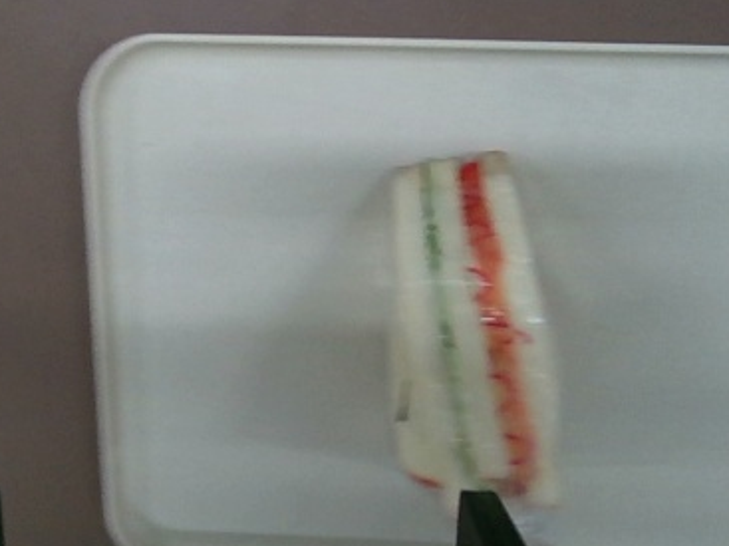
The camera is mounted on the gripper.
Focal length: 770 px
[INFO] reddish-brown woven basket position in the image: Not in this picture.
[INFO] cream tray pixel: <249, 360>
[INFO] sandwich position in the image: <475, 330>
